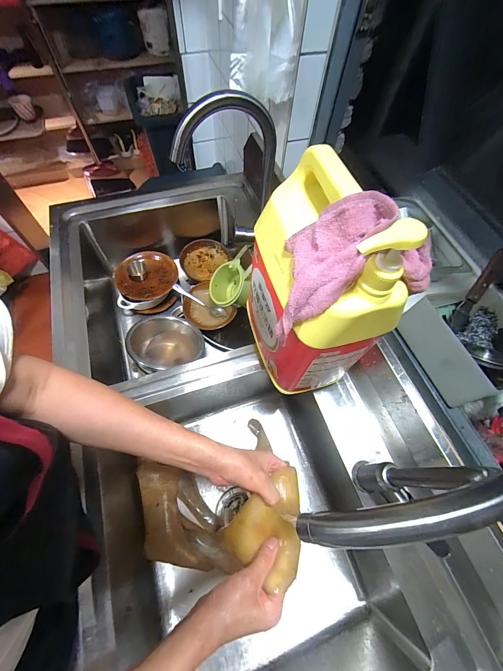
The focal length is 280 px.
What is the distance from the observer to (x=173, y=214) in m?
0.97

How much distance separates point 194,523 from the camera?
0.63m

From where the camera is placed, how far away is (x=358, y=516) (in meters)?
0.20

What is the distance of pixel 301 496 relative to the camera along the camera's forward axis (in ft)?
2.25

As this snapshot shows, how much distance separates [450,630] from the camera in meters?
0.41

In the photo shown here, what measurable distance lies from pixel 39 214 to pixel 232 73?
2.13 m

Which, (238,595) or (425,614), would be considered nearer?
(238,595)

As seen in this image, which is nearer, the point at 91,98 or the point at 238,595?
the point at 238,595

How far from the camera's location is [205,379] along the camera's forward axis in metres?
0.58

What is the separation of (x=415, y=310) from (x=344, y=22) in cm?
45.0

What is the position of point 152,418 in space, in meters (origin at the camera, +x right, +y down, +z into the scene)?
(-0.127, 0.107, 0.362)

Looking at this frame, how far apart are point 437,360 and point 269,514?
0.39m

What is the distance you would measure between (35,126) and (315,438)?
2.76 metres

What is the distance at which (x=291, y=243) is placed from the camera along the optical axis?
34.5 cm

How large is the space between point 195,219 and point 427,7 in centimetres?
72.4

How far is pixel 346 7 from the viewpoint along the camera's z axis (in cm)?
38.8

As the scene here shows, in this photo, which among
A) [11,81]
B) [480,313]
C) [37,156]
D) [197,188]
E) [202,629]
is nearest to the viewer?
[202,629]

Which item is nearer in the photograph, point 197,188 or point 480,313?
point 480,313

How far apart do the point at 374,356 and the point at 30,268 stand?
6.254 ft

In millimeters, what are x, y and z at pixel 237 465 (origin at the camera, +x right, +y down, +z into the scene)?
(-18, 171, 371)

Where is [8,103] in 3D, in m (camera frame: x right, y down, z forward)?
(-1.610, -1.538, 1.878)

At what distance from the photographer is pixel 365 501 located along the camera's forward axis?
47.8cm

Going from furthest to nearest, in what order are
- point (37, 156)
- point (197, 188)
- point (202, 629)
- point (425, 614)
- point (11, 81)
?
point (37, 156) → point (11, 81) → point (197, 188) → point (425, 614) → point (202, 629)
